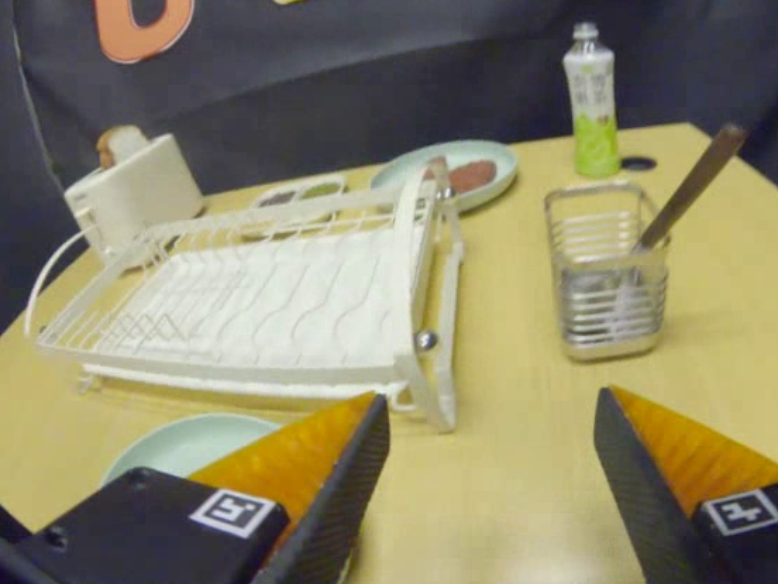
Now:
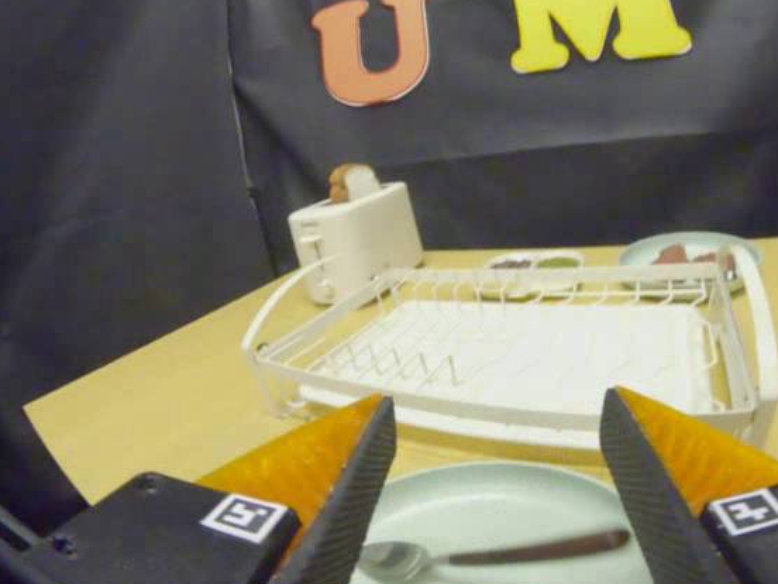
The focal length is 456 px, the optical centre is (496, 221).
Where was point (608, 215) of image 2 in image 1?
[379, 133]
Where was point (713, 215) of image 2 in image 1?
[487, 121]
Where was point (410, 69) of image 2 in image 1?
[177, 18]
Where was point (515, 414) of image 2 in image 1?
[191, 366]
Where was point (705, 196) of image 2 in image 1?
[478, 104]
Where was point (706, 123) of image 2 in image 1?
[469, 33]
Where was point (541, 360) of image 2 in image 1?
[267, 302]
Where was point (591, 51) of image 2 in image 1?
out of view
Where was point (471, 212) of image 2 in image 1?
[247, 148]
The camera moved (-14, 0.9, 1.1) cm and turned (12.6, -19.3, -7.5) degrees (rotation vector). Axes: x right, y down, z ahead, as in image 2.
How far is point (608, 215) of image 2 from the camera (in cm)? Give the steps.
Same point in image 1: (379, 133)
Lens distortion: too large to triangulate
Estimated depth ≈ 85.7 cm
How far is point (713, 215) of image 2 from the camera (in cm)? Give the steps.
Same point in image 1: (487, 121)
Lens distortion: too large to triangulate
Estimated depth ≈ 79.0 cm
